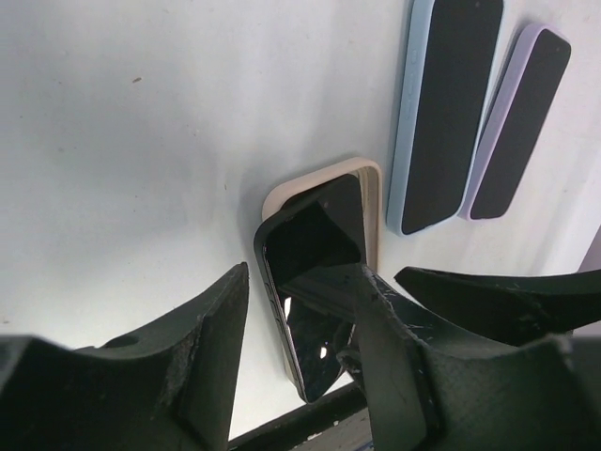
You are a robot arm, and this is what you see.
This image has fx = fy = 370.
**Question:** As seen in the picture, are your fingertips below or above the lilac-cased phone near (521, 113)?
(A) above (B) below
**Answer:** B

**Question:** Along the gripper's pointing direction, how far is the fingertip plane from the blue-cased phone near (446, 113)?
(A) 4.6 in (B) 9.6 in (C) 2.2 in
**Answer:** A

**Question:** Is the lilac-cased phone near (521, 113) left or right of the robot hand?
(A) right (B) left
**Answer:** A

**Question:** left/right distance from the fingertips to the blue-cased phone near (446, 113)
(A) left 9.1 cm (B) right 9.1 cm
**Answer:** B

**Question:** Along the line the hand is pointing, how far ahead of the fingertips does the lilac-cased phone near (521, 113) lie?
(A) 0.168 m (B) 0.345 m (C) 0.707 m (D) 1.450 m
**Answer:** A

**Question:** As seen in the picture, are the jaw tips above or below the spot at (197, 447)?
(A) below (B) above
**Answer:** B

